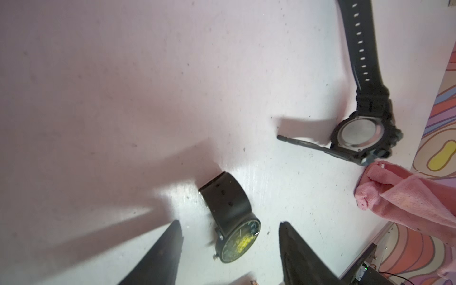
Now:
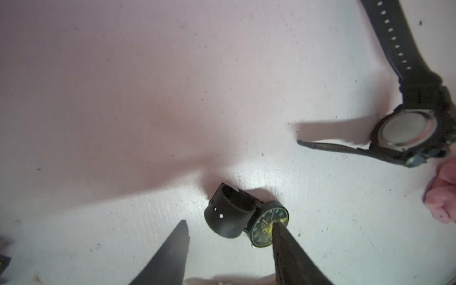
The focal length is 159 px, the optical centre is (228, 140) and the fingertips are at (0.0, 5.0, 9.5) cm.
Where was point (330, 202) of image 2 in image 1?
[296, 198]
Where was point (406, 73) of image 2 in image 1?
[363, 84]
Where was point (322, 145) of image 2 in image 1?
[303, 142]
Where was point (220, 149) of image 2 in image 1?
[199, 140]
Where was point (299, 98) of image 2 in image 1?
[283, 91]
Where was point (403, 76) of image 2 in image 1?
[361, 86]
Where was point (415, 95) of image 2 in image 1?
[368, 104]
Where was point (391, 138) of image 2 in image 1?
[348, 140]
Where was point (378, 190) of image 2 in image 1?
[329, 185]
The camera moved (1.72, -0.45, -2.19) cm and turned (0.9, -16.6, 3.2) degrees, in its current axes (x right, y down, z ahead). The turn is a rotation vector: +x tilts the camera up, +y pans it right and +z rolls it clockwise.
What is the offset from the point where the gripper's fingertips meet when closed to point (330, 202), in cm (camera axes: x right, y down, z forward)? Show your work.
In image 1: (296, 198)
Lens distortion: small
Without the rotation = (296, 198) rotated by (-0.9, 16.6, -3.2) degrees = (365, 207)
Disparity in x = 365 - 330 = 35 px
Pixels from centre = 365 - 228 = 137 px
Depth = (focal length · move right - pixels from centre · move ahead) / disparity = (159 · 1.72 - 137 · (-2.19)) / 35 = (273.48 - (-300.03)) / 35 = 573.51 / 35 = 16.4 cm
Right of the camera ≈ 10.5 cm
Down from the camera ≈ 6.0 cm
From the fingertips = (right, down, depth) - fingertips = (10.5, 6.0, 16.4) - (0.0, 5.0, 9.5) = (10.5, 1.0, 6.9) cm
Would closing now pinch that exact spot? no
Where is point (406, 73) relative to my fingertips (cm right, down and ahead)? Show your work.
In image 1: (363, 84)
Lens distortion: small
Without the rotation = (363, 84) rotated by (-0.9, 16.6, -3.2) degrees = (465, 54)
Disparity in x = 465 - 406 = 59 px
Pixels from centre = 465 - 228 = 237 px
Depth = (focal length · move right - pixels from centre · move ahead) / disparity = (159 · 1.72 - 237 · (-2.19)) / 59 = (273.48 - (-519.03)) / 59 = 792.51 / 59 = 13.4 cm
Right of the camera ≈ 15.0 cm
Down from the camera ≈ -5.3 cm
From the fingertips = (right, down, depth) - fingertips = (15.0, -5.3, 13.4) - (0.0, 5.0, 9.5) = (15.0, -10.3, 3.9) cm
Would closing now pinch that exact spot? no
